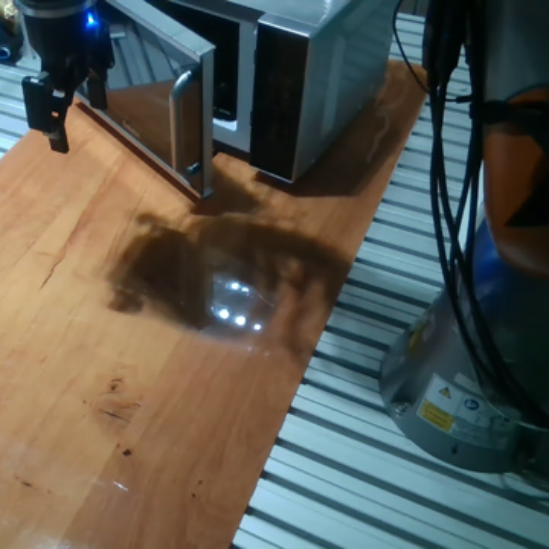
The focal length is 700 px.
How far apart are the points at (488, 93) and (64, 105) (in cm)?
43.4
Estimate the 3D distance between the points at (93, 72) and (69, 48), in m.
0.08
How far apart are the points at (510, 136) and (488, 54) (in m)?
0.06
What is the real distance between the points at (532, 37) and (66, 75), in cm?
46.0
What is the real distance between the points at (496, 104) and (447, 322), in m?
0.27
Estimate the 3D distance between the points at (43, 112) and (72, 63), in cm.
6.6
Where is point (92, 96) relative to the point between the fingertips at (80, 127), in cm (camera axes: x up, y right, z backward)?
4.1, 1.3, -1.6
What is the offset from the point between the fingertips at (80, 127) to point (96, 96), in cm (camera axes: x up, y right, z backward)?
4.0, 1.9, -1.2
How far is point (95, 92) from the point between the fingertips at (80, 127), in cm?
4.8
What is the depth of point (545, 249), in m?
0.50
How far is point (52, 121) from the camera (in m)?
0.76
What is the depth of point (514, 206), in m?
0.50
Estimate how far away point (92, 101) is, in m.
0.86
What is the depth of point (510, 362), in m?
0.66
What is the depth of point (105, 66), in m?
0.83
